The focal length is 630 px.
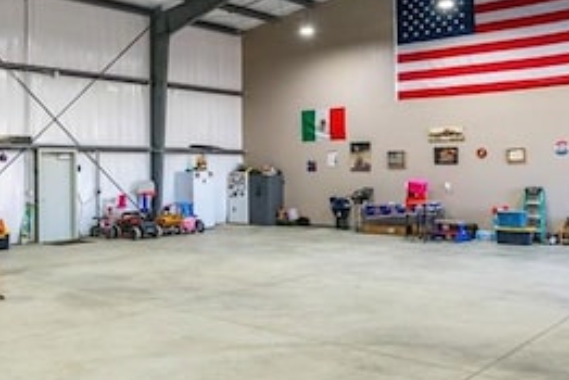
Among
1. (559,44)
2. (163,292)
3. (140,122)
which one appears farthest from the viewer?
(140,122)

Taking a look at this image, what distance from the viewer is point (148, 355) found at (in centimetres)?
503

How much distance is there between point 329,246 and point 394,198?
307cm

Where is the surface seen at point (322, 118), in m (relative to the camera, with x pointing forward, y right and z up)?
(15.80, 0.89, 1.81)

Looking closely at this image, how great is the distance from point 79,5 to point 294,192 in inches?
275

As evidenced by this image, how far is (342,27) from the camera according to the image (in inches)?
606

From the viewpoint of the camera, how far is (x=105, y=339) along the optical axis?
17.9 feet

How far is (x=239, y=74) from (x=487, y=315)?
1209 centimetres

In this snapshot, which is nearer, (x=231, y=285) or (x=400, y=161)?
(x=231, y=285)

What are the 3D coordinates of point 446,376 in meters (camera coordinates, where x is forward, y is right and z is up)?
(4.63, 1.12, -1.31)

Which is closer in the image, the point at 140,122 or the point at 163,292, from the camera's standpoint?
the point at 163,292

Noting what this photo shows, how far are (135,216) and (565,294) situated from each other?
8926 millimetres

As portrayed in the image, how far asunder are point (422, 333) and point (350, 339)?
701 millimetres

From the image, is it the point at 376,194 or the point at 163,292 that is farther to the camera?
the point at 376,194

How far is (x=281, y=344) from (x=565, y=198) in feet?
29.2

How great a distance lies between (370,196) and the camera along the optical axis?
15012 mm

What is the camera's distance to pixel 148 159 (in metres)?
15.0

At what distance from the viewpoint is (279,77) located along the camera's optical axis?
1656cm

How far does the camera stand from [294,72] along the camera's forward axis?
16271 millimetres

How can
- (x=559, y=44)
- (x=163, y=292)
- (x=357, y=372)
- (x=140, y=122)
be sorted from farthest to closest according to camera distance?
(x=140, y=122), (x=559, y=44), (x=163, y=292), (x=357, y=372)

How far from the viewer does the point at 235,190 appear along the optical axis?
16930 mm

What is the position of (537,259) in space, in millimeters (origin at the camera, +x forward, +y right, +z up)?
(10593, 4033, -1098)

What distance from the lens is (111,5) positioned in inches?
546
